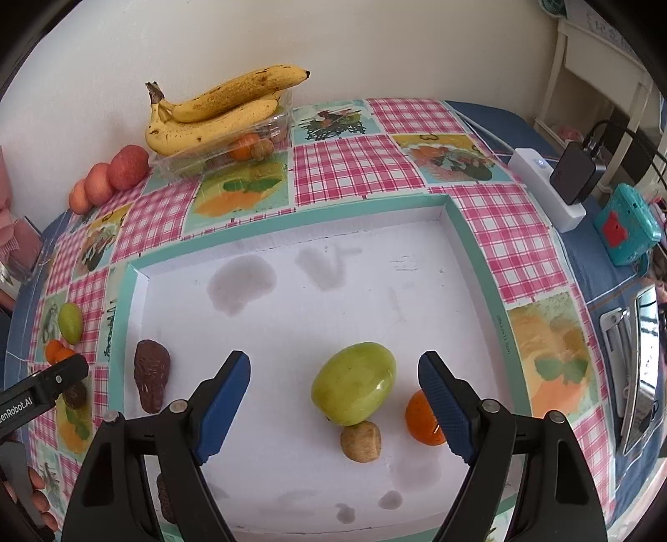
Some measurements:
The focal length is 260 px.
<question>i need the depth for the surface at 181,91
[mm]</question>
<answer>Approximately 267 millimeters</answer>
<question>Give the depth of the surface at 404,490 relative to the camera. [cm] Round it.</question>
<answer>Approximately 12 centimeters</answer>
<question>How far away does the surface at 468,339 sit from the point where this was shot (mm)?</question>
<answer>Approximately 158 millimeters</answer>
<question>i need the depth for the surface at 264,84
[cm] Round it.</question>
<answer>Approximately 22 centimeters</answer>
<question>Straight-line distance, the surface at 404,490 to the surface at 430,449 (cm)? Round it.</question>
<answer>Approximately 3 centimeters</answer>
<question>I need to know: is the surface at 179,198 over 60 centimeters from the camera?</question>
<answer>No</answer>
